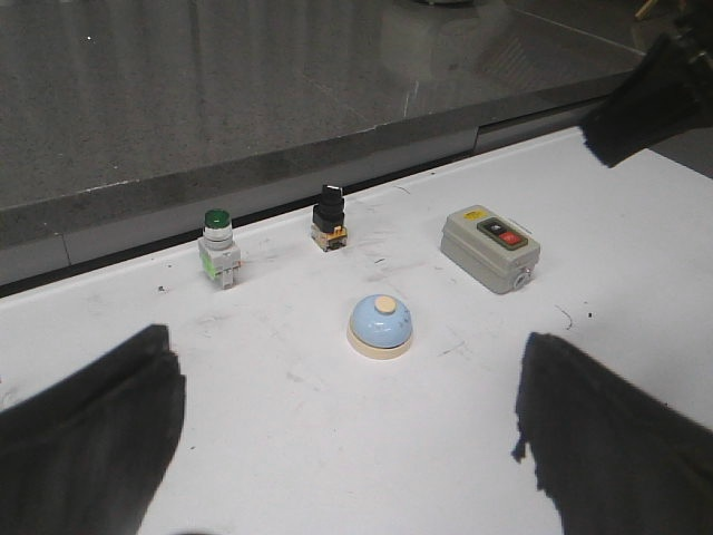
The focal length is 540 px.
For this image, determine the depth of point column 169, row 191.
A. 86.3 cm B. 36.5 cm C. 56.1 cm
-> C
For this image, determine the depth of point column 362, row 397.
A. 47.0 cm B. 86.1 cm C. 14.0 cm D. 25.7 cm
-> A
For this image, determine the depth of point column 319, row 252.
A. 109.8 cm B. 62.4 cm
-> B
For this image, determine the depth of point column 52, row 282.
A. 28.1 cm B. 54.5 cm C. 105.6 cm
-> B
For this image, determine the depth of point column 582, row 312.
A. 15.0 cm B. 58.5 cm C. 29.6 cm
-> B
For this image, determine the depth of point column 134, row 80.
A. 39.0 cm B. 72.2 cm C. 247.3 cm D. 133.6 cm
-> B
